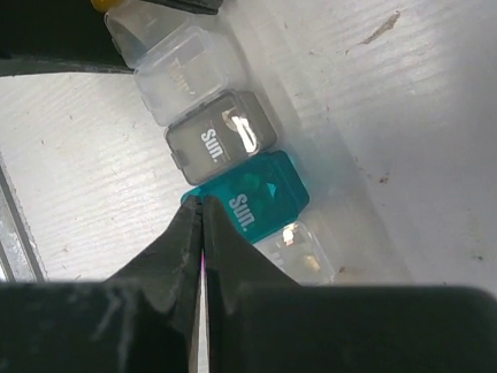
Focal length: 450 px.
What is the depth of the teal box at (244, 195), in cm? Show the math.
Actual size ~ 2.9 cm
Edges: (231, 170), (266, 236)
Size in the image = sqrt((266 - 231)**2 + (236 - 170)**2) = 75 px
Depth = focal length * actual size / size in the image = 450 * 2.9 / 75 = 17.4 cm
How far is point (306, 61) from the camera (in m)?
0.180
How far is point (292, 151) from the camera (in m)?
0.190
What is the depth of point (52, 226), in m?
0.272
